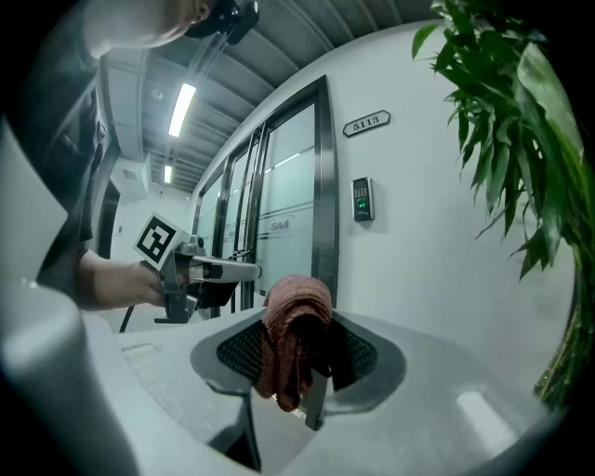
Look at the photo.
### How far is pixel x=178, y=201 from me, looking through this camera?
405.8 cm

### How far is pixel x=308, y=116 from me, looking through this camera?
97.6 cm

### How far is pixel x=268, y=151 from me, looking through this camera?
130.7 cm

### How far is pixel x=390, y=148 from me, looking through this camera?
49.8 cm

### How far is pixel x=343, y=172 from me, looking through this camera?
64.9 cm

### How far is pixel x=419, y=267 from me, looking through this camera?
39.6 cm

